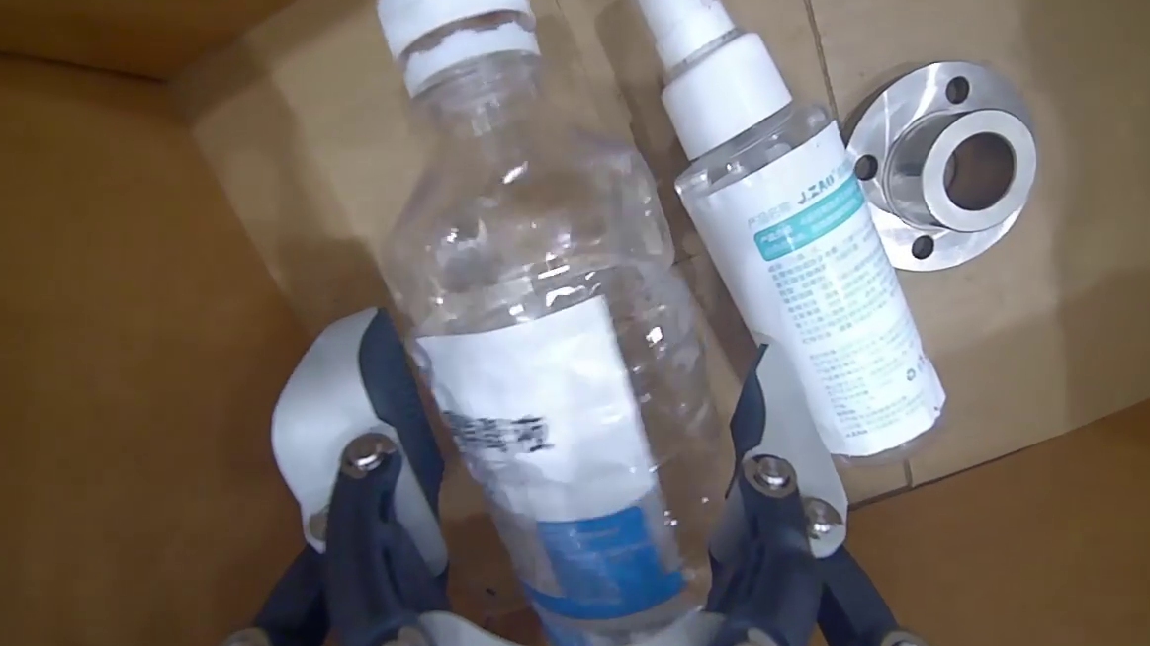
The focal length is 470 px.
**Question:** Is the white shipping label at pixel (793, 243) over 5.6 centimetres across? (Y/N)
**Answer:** N

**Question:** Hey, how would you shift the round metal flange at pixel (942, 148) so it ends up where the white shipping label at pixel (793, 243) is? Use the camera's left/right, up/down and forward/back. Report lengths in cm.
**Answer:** left: 4.3 centimetres, down: 2.6 centimetres and back: 0.5 centimetres

